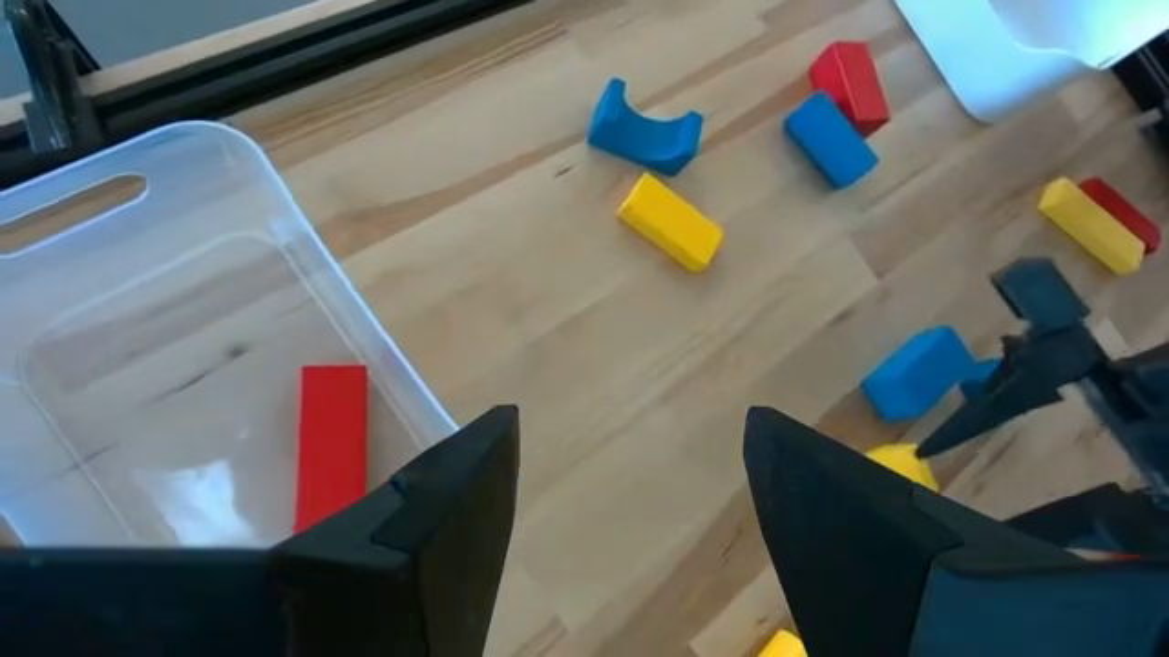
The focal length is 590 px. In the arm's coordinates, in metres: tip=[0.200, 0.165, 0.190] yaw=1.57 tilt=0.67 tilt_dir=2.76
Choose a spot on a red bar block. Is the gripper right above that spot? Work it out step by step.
Red bar block: pixel (335, 384)
Spot straight below the gripper: (494, 475)
Gap right in the picture ≈ -0.079 m
Gap up in the picture ≈ 0.041 m
Picture right, in the arm's axes = (cos(yaw), sin(yaw)) = (cos(1.57), sin(1.57)) = (0.001, 1.000)
Picture up, in the arm's axes = (-sin(yaw), cos(yaw)) = (-1.000, 0.001)
Move = gap right × picture right + gap up × picture up = -0.079 × (0.001, 1.000) + 0.041 × (-1.000, 0.001) = (-0.041, -0.079) m
New position = tip + move = (0.200, 0.165) + (-0.041, -0.079) = (0.159, 0.086) m
Distance to move = √((-0.041)² + (-0.079)²) = 0.089 m
Lined up (within 0.02 m)? 0.089 ≥ 0.02, so no
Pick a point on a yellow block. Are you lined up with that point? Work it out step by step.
Yellow block: pixel (654, 210)
Spot straight below the gripper: (494, 475)
Gap right in the picture ≈ 0.086 m
Gap up in the picture ≈ 0.152 m
Picture right, in the arm's axes = (cos(yaw), sin(yaw)) = (cos(1.57), sin(1.57)) = (0.001, 1.000)
Picture up, in the arm's axes = (-sin(yaw), cos(yaw)) = (-1.000, 0.001)
Move = gap right × picture right + gap up × picture up = 0.086 × (0.001, 1.000) + 0.152 × (-1.000, 0.001) = (-0.152, 0.086) m
New position = tip + move = (0.200, 0.165) + (-0.152, 0.086) = (0.048, 0.251) m
Distance to move = √((-0.152)² + 0.086²) = 0.175 m
Lined up (within 0.02 m)? 0.175 ≥ 0.02, so no
